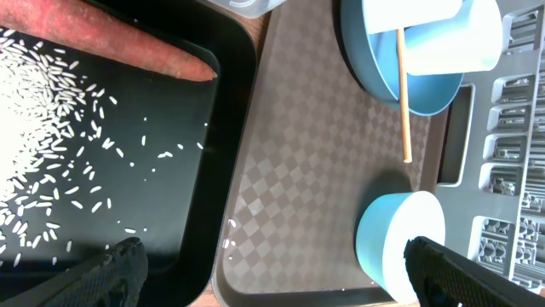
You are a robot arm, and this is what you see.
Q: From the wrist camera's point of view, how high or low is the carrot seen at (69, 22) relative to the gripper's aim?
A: Up: 0.071 meters
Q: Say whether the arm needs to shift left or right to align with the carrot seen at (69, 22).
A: Left
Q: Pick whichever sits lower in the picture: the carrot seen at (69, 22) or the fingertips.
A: The fingertips
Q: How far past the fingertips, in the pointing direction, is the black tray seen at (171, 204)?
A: 0.088 meters
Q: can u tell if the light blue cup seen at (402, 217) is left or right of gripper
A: Right
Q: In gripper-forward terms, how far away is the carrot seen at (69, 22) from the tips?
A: 0.086 meters
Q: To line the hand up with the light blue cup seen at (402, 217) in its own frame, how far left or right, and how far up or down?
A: Right: 0.128 meters / down: 0.105 meters
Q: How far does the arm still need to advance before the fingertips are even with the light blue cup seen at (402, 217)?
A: 0.149 meters
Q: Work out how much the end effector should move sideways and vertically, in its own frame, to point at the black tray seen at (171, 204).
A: Left: 0.072 meters / down: 0.045 meters
